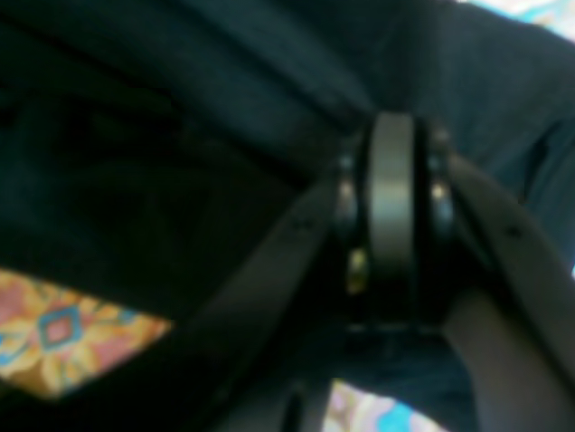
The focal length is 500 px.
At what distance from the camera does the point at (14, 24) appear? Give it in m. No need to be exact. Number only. 0.19
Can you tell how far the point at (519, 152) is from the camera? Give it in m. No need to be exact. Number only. 0.15
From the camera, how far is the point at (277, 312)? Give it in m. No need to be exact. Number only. 0.07
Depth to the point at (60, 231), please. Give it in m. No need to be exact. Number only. 0.18
